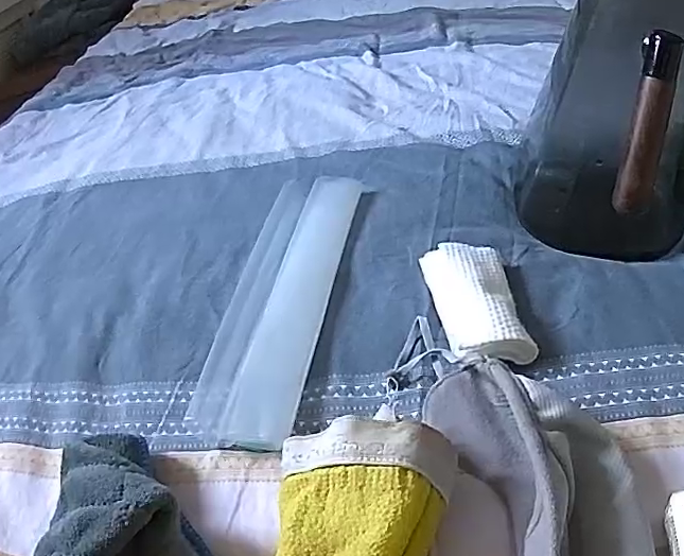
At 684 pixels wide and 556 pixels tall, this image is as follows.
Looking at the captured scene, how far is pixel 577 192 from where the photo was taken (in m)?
0.414

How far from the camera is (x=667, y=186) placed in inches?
15.22

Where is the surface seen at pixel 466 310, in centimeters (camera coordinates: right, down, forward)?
(6.9, 1.8, 36.1)

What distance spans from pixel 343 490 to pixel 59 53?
1.820 metres

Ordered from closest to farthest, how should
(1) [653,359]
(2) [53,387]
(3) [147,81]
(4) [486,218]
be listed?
(1) [653,359] < (2) [53,387] < (4) [486,218] < (3) [147,81]

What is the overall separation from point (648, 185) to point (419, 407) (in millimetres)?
189

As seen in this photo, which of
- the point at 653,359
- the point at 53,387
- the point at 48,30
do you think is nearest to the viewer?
the point at 653,359

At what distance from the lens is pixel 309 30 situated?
3.467 ft

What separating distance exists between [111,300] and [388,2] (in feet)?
2.955

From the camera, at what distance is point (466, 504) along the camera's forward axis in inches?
11.26

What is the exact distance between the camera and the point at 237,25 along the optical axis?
1.176 meters

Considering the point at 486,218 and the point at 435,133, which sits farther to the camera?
the point at 435,133

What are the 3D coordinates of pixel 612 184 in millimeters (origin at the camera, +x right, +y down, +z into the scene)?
(169, -64, 391)

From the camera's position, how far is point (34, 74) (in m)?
1.659

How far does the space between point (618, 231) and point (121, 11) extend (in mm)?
1681

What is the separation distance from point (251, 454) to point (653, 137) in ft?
0.931

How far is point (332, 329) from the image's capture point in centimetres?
40.3

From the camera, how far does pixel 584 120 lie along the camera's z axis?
0.388m

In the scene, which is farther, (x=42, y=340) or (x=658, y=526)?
(x=42, y=340)

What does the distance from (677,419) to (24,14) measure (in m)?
2.191

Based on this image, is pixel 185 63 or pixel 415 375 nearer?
pixel 415 375

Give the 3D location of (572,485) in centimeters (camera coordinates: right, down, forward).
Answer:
(9.4, 8.5, 24.8)

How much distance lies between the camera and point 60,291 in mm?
496
